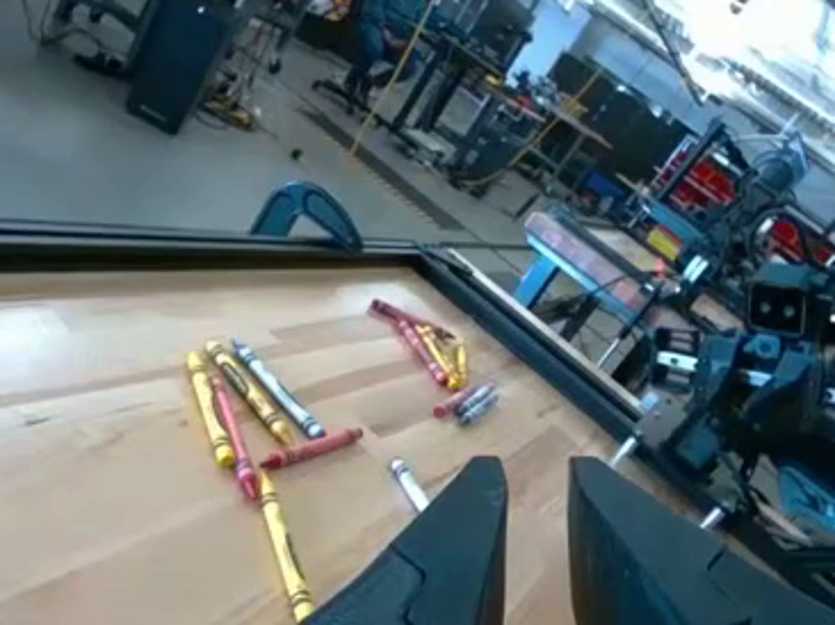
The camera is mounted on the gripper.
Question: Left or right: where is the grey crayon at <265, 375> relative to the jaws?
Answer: Left, no doubt.

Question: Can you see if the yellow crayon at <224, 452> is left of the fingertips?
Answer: Yep.

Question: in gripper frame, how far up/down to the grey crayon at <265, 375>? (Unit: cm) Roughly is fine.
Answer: In the gripper's frame, the vertical correction needed to align with the grey crayon at <265, 375> is 10 cm down.

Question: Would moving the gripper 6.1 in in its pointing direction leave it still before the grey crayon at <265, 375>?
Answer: Yep.

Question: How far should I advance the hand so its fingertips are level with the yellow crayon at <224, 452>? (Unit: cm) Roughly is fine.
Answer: 24 cm along the approach axis.

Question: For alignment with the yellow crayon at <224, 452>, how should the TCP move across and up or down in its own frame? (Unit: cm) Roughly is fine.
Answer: Move 14 cm to the left and 11 cm down.

